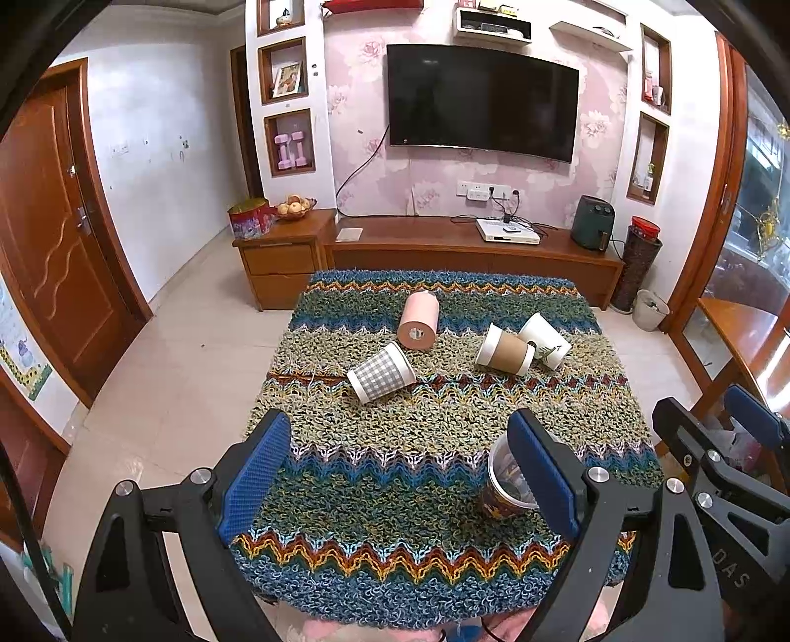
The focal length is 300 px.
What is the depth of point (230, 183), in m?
2.52
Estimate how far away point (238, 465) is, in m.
0.07
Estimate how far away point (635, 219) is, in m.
1.32
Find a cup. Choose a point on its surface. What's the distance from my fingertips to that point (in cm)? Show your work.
Where the fingertips would meet: pixel (396, 409), depth: about 13.1 cm
Cup: pixel (385, 373), depth: about 41.6 cm
Ahead = object depth - fingertip depth = 41.6 - 13.1 = 28.5 cm
Right of the fingertips: about -1.5 cm
Down from the fingertips: about 2.5 cm
Total distance = sqrt(ahead^2 + right^2 + down^2) = sqrt(28.5^2 + (-1.5)^2 + 2.5^2) = 28.6 cm
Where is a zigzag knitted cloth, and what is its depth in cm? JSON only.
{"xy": [371, 529], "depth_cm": 30.5}
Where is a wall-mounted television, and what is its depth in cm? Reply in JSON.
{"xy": [451, 97], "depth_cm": 123.6}
